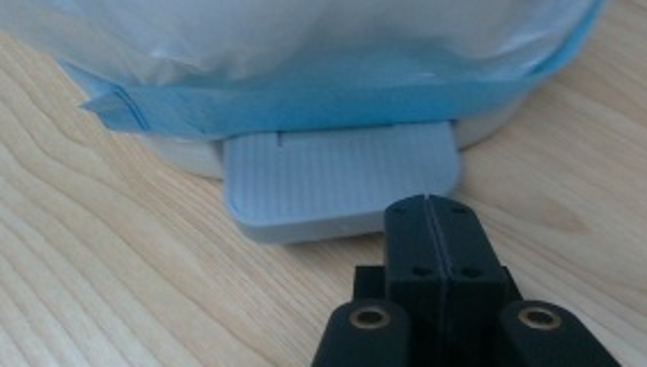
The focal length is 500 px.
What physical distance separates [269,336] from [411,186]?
61mm

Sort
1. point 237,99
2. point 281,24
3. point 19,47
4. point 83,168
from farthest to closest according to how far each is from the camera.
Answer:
point 19,47 → point 83,168 → point 237,99 → point 281,24

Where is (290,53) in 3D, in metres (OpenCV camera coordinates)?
(-0.007, -0.030, 0.119)

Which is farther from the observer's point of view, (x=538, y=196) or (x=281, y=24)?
(x=538, y=196)

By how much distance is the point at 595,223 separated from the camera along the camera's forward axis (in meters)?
0.153

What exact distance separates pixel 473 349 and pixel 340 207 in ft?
0.217

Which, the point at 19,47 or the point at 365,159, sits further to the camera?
the point at 19,47

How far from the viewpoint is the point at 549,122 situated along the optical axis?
177 mm

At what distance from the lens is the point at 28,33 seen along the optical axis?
11.3 cm

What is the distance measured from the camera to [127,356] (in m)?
0.152

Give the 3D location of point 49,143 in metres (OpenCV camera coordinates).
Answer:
(-0.105, -0.015, 0.206)

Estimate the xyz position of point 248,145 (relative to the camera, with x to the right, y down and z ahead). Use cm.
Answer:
(-2.1, -1.1, 15.1)

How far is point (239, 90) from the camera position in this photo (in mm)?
132

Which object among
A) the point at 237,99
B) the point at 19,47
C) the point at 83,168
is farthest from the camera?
the point at 19,47

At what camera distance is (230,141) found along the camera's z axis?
15.3cm

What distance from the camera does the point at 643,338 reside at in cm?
13.1

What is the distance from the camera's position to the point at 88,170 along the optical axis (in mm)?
195

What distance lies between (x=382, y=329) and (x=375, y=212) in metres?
0.069

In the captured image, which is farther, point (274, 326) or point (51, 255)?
point (51, 255)

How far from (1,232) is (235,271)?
8.8 centimetres

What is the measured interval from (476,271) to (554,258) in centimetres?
8.6

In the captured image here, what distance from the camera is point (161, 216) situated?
179 mm

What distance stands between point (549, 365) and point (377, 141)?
0.099 meters
